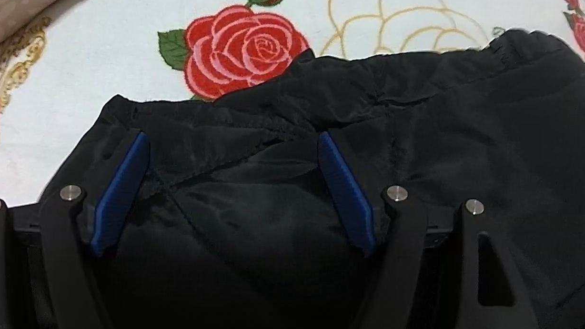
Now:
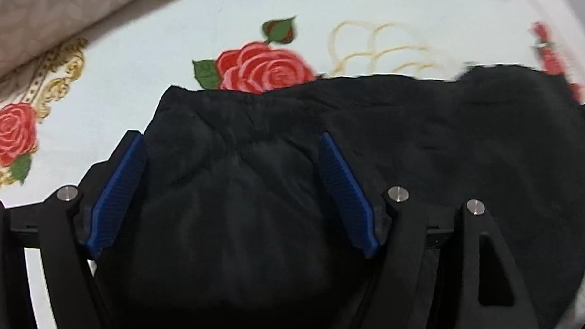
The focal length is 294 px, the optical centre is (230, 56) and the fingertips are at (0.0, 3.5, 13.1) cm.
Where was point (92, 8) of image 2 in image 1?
out of view
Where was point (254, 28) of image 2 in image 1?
out of view
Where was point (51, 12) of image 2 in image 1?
out of view
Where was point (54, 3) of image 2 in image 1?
out of view
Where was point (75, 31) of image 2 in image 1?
[38, 9]
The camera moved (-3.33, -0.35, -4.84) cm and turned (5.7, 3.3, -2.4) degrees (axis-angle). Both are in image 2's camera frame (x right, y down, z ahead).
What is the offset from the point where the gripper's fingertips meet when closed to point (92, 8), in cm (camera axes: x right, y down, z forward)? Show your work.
In image 1: out of view, so can't triangulate
Depth by eye ≈ 26.0 cm
Right of the camera ≈ -13.4 cm
Down from the camera ≈ -4.6 cm
Offset = (right, down, depth) − fingertips = (-13.4, -4.6, 26.0) − (0.0, 3.5, 13.1) = (-13.4, -8.1, 12.9) cm
Is that point where the fingertips would close? no
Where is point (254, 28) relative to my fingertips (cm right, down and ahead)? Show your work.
In image 1: out of view, so can't triangulate
Depth by eye ≈ 28.9 cm
Right of the camera = (x − centre x) × depth ÷ focal length = (254 − 230) × 28.9 ÷ 294 = 2.4 cm
Down from the camera = (y − centre y) × depth ÷ focal length = (28 − 56) × 28.9 ÷ 294 = -2.8 cm
Offset = (right, down, depth) − fingertips = (2.4, -2.8, 28.9) − (0.0, 3.5, 13.1) = (2.4, -6.3, 15.8) cm
Is that point where the fingertips would close? no
